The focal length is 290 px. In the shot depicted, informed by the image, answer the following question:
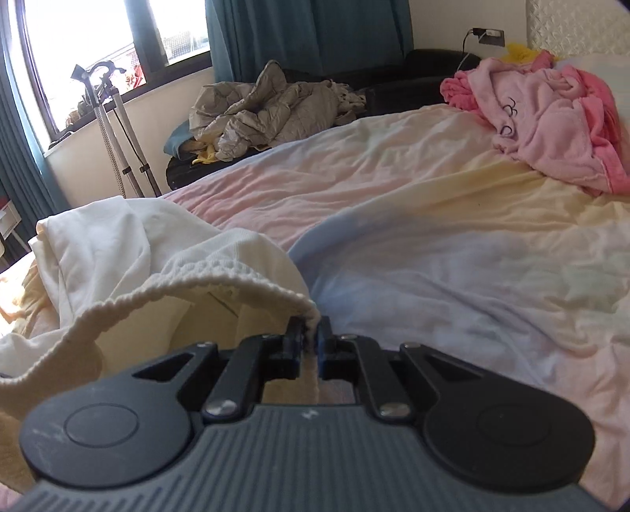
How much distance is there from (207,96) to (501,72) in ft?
3.733

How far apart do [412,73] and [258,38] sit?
898mm

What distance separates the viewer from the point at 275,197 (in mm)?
451

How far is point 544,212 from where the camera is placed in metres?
0.302

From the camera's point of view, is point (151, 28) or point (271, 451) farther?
point (151, 28)

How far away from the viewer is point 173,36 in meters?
1.203

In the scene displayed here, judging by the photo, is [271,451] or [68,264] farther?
[68,264]

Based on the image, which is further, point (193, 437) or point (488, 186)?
point (488, 186)

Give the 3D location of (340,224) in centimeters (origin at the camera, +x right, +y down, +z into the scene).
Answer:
(3.6, -3.3, 33.0)

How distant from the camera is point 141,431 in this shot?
44mm

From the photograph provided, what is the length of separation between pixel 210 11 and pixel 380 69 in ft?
3.368

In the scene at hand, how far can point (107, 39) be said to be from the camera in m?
1.066

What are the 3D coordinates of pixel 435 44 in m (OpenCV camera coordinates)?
(0.732, -1.208, 1.263)

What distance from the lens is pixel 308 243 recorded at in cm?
31.2

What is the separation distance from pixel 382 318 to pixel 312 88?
111.0cm

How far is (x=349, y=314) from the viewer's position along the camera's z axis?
9.59 inches

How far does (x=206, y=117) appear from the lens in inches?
44.07
